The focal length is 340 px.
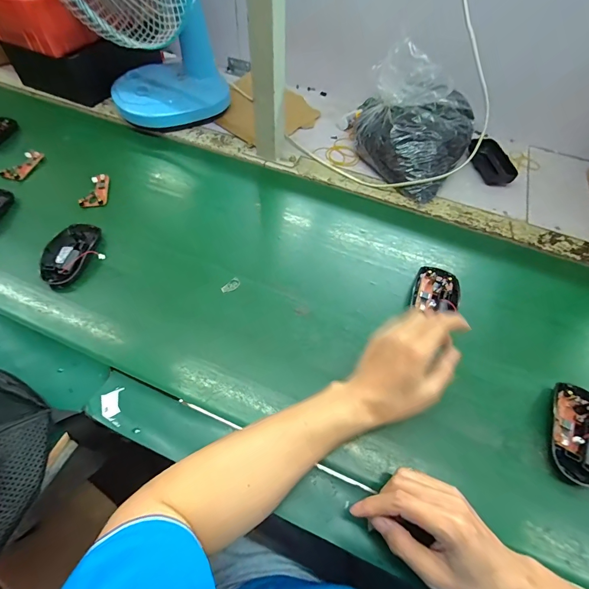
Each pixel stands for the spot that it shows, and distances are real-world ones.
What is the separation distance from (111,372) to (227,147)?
43.3 centimetres

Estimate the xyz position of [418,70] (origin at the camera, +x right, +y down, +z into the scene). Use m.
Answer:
(0.194, -0.351, 0.526)

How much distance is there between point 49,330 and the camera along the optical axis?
40.5 cm

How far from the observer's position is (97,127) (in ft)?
2.083

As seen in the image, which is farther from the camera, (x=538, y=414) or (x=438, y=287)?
(x=438, y=287)

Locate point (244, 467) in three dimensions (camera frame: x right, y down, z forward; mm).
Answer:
(-43, 147, 285)

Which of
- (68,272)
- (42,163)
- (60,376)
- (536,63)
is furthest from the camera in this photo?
(536,63)

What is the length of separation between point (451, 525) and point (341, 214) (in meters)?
0.409

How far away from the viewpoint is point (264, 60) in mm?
464

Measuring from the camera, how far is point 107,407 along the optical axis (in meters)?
0.355

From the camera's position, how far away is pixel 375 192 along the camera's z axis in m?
0.567

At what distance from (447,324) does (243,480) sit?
236 millimetres

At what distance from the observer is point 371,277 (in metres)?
0.474

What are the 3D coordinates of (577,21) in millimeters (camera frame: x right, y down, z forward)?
(483, -466, 572)

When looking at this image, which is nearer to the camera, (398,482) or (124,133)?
(398,482)

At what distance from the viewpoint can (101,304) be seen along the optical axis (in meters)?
0.436

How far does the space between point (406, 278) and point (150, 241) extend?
37.3cm

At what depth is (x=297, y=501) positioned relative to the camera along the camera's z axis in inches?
12.48

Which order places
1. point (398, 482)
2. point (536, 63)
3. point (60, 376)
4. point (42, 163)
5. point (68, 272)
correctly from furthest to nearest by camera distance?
point (536, 63)
point (42, 163)
point (68, 272)
point (60, 376)
point (398, 482)

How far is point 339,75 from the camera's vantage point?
72.7 centimetres

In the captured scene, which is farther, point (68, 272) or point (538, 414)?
point (68, 272)

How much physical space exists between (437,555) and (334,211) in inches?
16.96

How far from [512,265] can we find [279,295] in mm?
342
